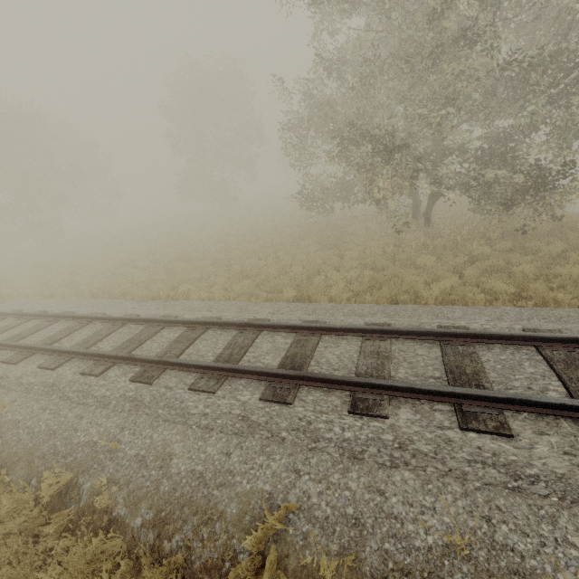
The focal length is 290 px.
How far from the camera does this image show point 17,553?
3568 millimetres

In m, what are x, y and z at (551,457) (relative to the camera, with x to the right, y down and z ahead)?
(2.89, 1.85, 3.19)

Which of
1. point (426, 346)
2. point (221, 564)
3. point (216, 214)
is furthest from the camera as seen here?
point (216, 214)

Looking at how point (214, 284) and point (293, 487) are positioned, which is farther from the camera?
point (214, 284)

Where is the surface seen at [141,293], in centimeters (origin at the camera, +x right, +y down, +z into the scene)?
(-526, 14, 1030)

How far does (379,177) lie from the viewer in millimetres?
9594

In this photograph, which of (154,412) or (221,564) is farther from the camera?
(154,412)

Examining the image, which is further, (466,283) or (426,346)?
(466,283)

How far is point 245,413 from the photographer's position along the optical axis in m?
4.43

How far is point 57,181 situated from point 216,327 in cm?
2906

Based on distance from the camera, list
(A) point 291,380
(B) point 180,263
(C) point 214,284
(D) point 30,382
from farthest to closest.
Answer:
(B) point 180,263 > (C) point 214,284 > (D) point 30,382 > (A) point 291,380

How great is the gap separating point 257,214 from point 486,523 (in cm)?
2709

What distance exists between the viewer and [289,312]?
7.64m

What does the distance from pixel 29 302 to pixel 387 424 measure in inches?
567

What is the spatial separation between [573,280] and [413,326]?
5107 mm

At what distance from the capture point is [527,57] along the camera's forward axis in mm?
7363

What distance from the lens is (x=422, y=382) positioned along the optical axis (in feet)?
14.7

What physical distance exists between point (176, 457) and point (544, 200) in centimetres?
1226

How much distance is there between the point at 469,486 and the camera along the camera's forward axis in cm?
317

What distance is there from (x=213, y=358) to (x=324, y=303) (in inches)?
133

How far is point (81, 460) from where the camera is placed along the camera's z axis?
4273 millimetres

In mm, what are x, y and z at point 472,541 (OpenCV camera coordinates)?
(1735, 2387, 2742)
